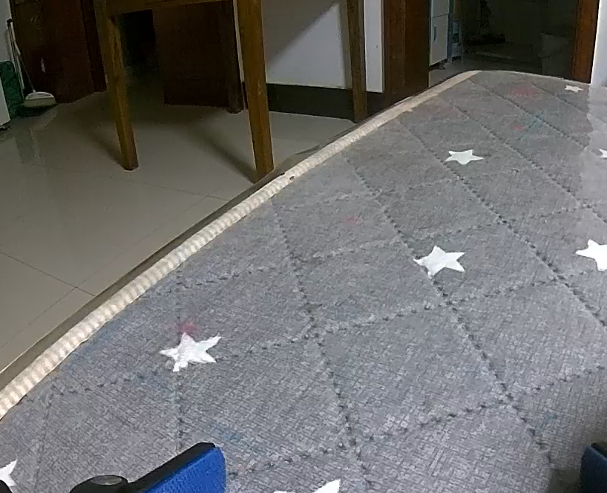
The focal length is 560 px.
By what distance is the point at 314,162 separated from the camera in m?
0.340

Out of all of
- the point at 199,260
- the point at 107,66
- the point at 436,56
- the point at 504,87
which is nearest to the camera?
the point at 199,260

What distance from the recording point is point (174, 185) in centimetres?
199.7

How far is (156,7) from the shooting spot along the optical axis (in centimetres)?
174.4

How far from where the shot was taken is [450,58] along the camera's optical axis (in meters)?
3.255

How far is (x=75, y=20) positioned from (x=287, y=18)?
1883 mm

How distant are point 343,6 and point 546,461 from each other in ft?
7.617

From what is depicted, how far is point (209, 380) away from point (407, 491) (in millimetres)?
80

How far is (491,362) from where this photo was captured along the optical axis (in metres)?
0.176

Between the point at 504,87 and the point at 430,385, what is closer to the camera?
the point at 430,385

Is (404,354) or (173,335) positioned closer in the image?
(404,354)

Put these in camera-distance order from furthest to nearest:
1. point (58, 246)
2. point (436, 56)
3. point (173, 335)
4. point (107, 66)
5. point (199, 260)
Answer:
1. point (436, 56)
2. point (107, 66)
3. point (58, 246)
4. point (199, 260)
5. point (173, 335)

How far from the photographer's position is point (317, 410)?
168 mm

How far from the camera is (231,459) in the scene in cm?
15.5

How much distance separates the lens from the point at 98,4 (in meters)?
1.900

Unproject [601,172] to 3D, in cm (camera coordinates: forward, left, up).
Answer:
(30.1, -17.9, 5.0)

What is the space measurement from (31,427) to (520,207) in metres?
0.245

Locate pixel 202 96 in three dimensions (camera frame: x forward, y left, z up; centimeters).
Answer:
(283.7, 55.3, 79.4)

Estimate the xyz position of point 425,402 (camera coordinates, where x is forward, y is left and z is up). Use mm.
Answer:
(165, -38, -49)

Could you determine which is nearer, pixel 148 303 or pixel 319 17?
pixel 148 303

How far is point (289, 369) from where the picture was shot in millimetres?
186

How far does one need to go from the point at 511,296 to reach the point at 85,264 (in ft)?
5.186

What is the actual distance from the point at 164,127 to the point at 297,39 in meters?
0.771
